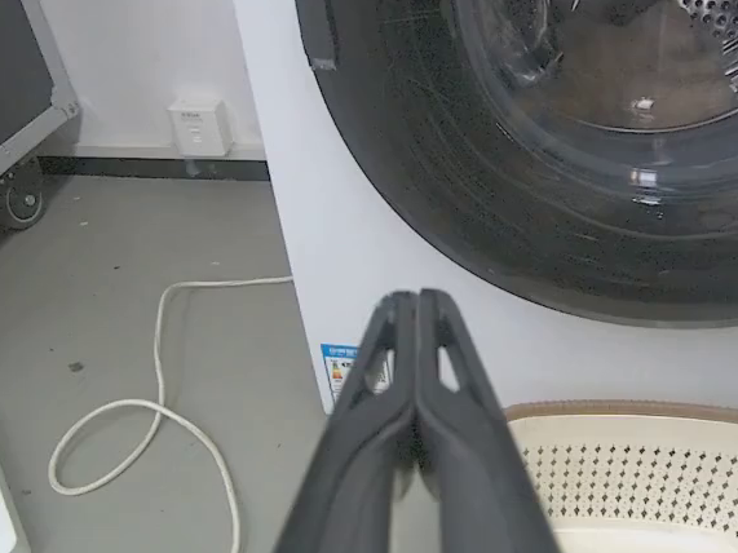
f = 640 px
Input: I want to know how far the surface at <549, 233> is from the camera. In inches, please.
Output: It's 18.2 in away.
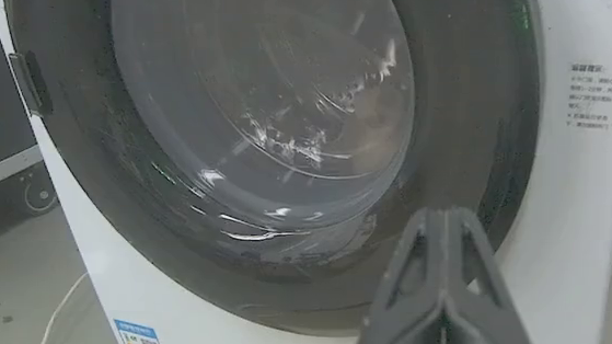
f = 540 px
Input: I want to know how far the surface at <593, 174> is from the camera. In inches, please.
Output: It's 14.2 in away.
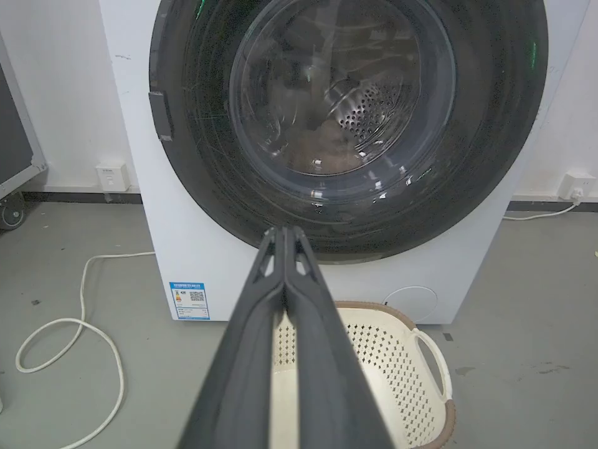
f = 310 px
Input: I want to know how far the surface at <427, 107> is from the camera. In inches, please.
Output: It's 17.3 in away.
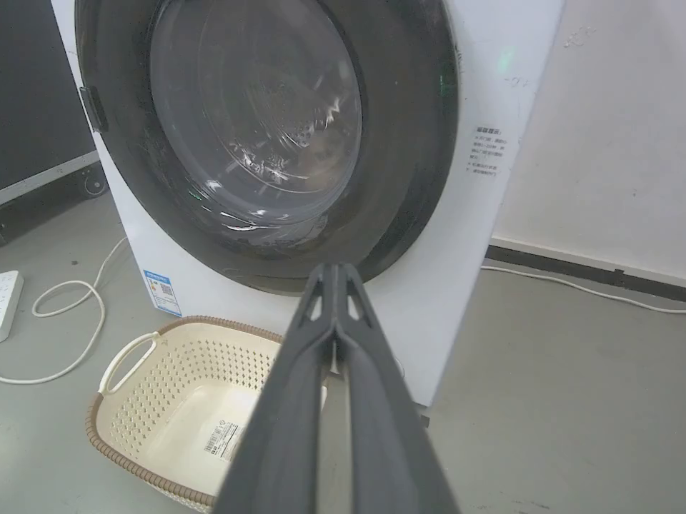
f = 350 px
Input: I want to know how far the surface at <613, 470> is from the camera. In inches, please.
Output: It's 22.2 in away.
